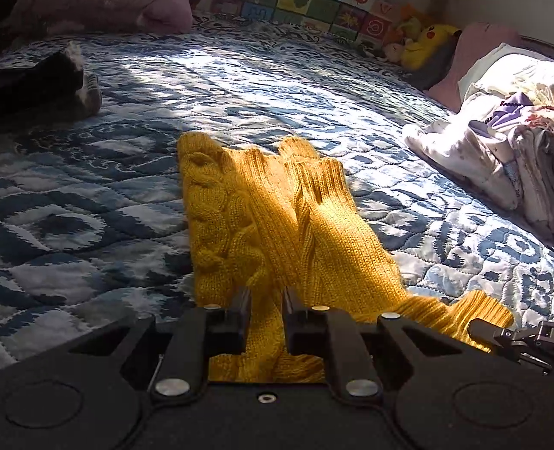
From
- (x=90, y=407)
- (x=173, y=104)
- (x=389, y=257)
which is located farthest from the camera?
(x=173, y=104)

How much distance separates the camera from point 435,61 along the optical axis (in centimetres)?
135.2

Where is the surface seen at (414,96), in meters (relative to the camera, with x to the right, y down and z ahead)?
(0.556, -0.510, 1.129)

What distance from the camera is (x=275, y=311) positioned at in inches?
7.42

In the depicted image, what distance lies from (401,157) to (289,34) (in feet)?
4.25

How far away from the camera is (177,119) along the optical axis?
40.0 cm

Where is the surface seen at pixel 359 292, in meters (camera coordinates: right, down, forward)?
(0.056, 0.045, 0.207)

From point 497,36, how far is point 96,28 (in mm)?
1602

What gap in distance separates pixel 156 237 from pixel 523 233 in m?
0.58

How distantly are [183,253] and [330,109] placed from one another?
490 millimetres

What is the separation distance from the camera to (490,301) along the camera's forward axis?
25.1cm

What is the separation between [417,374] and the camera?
62 millimetres

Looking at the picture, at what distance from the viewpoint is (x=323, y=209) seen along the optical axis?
0.27 m

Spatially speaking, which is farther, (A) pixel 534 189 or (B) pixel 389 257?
(A) pixel 534 189

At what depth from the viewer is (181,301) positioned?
0.651 ft

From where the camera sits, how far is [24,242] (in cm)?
18.5

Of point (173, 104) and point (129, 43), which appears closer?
point (173, 104)

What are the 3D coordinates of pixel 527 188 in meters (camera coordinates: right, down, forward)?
(0.496, -0.070, 0.489)

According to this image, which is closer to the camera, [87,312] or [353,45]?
[87,312]

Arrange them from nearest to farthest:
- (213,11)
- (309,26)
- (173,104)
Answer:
(173,104)
(213,11)
(309,26)

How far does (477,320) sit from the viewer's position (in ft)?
0.75

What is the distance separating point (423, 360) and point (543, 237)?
64.3 cm

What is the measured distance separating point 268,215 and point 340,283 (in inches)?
3.03
